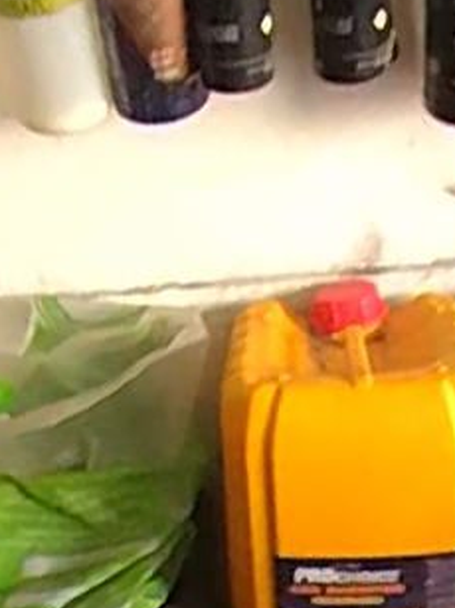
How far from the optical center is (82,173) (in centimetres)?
105.0

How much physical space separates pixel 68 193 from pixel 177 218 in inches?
4.49

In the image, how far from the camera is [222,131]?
1043 mm

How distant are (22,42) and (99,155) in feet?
0.421

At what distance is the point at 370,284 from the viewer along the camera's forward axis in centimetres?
113.8

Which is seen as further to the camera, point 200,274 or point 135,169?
point 200,274

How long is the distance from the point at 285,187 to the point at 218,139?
0.110 meters

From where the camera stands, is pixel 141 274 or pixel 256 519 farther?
pixel 141 274

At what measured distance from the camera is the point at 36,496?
1.082 metres

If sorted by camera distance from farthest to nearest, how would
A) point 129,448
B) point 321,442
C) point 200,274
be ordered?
1. point 200,274
2. point 129,448
3. point 321,442

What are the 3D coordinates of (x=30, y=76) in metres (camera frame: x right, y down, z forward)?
(-0.163, -0.188, 0.973)

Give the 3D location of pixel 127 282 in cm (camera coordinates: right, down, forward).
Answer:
(-10.0, -2.2, 117.2)

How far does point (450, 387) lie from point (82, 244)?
382 mm

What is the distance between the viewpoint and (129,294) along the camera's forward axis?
1135 millimetres

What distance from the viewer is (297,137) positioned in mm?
1084

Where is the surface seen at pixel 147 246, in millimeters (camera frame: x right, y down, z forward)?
(-78, -56, 1146)

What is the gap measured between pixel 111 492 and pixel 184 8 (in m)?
0.443

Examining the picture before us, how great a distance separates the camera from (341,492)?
96.7 centimetres

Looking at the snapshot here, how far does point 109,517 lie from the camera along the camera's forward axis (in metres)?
1.101

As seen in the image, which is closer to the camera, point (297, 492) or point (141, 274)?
point (297, 492)

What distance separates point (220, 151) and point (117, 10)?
0.646 feet

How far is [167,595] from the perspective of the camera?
1.039m

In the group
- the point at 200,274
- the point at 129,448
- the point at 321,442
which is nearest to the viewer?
the point at 321,442
